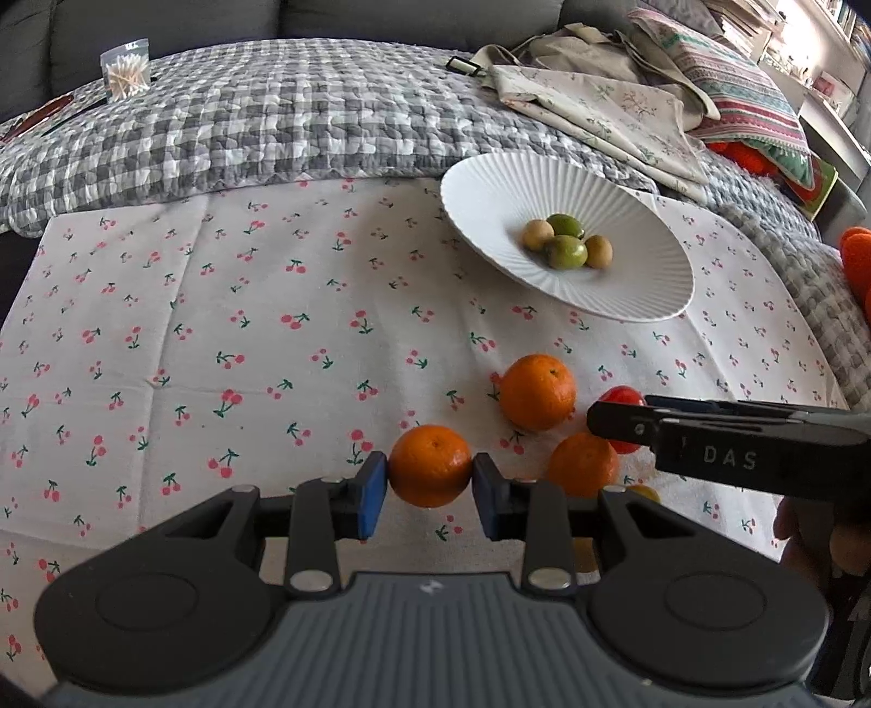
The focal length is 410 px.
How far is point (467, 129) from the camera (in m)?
0.353
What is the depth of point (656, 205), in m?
0.385
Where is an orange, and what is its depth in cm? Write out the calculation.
Location: (430, 466)
Opposite edges: (429, 424), (429, 508)
Apparent size = 508 - 424 = 84 px
Actual size ≈ 3.1 cm
Depth = focal length × actual size / apparent size = 410 × 3.1 / 84 = 15.1 cm
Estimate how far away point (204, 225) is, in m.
0.284
